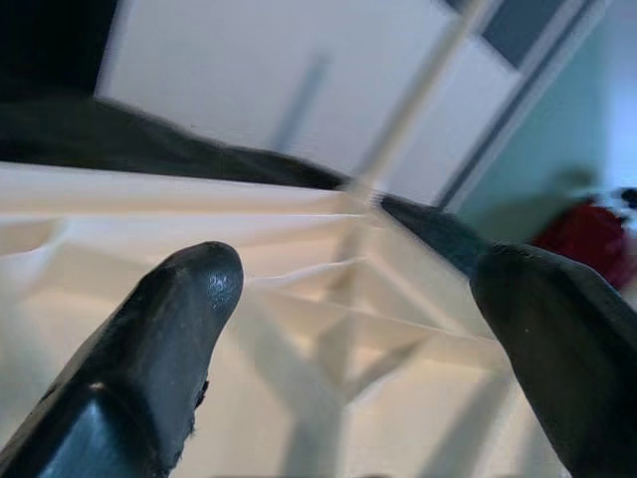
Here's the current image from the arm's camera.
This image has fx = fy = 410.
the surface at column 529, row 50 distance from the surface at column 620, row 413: 1032 millimetres.
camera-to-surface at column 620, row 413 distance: 61 millimetres.
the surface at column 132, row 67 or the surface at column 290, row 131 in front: The surface at column 132, row 67.
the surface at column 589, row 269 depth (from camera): 78 millimetres.
